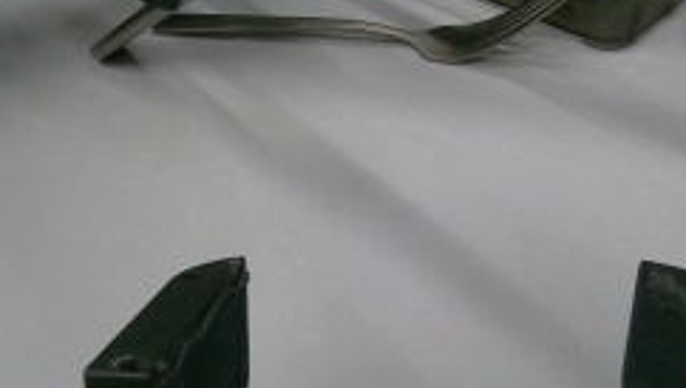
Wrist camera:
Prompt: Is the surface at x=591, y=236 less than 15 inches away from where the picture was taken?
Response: Yep

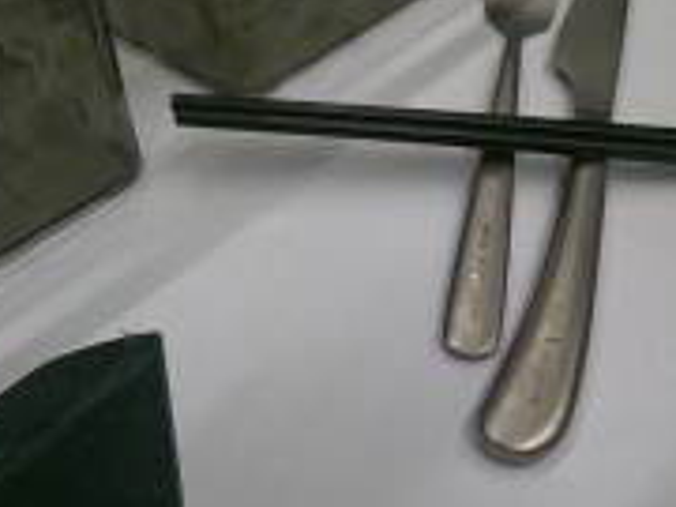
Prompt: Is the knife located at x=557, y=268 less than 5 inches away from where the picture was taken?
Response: Nope

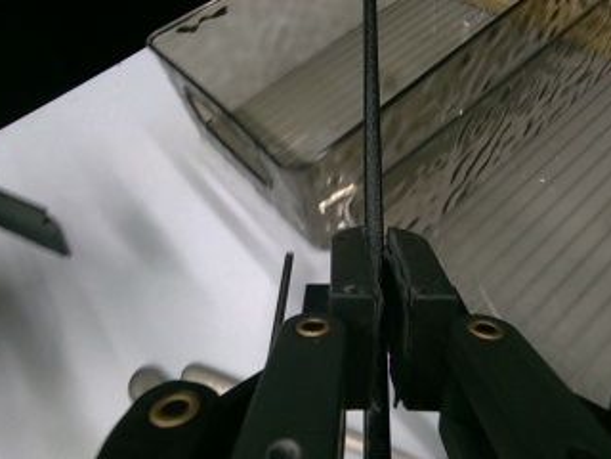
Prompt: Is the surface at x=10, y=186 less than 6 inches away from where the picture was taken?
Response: Nope

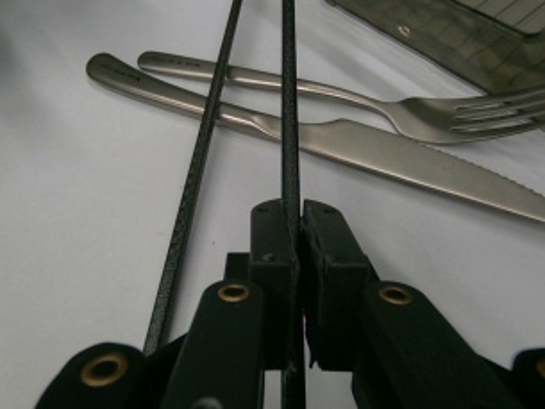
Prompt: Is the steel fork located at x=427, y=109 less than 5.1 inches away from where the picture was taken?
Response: Nope

